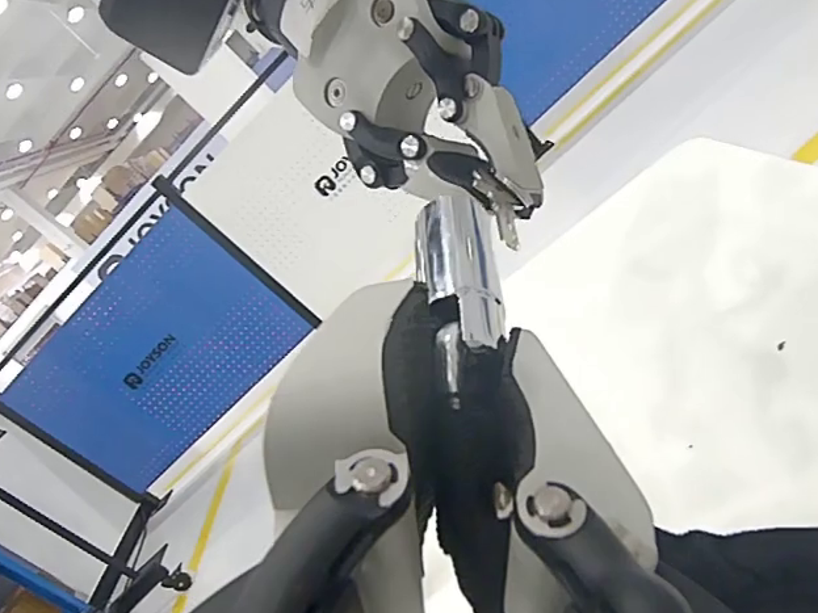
Q: Teleop here, how wide is the silver cylinder so I can set the jaws?
A: About 0.016 meters.
Q: Along the viewing direction, how far away is the silver cylinder?
A: It's about 0.132 meters away.
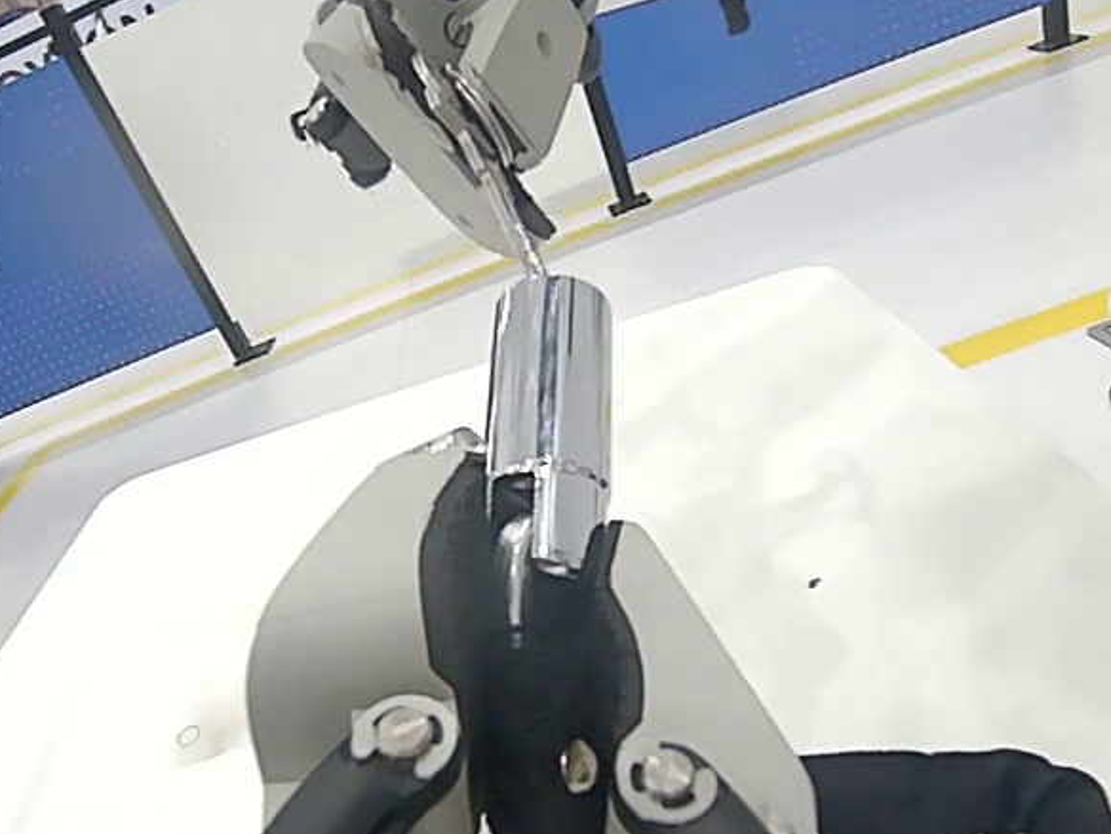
Q: Along the viewing direction, how far away is the silver cylinder @ x=548, y=404?
A: It's about 0.128 meters away.
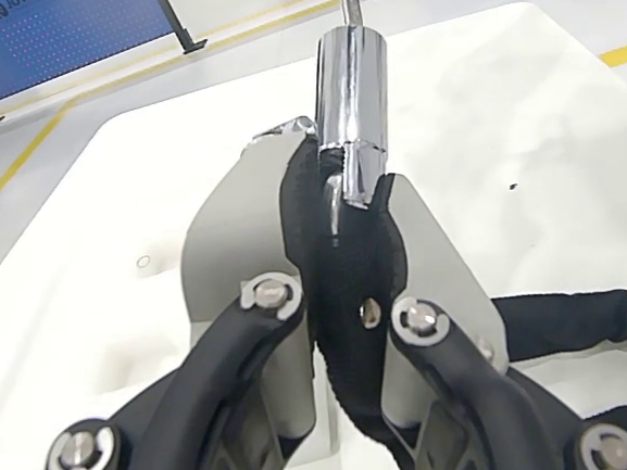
Q: Along the viewing direction, how far away is the silver cylinder @ x=349, y=51?
A: It's about 0.134 meters away.
